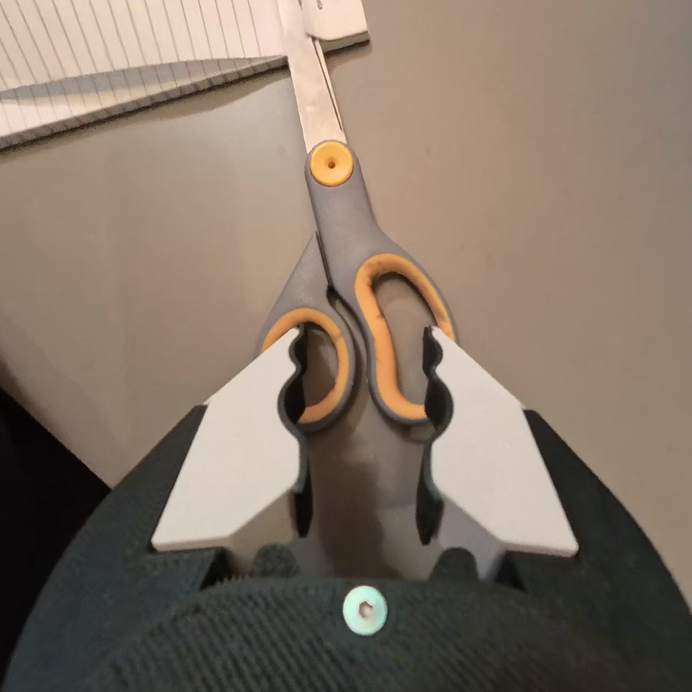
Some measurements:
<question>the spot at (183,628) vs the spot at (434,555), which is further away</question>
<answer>The spot at (434,555).</answer>
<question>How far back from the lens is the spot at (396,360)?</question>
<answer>154mm.</answer>
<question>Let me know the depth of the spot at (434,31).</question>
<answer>156mm.</answer>
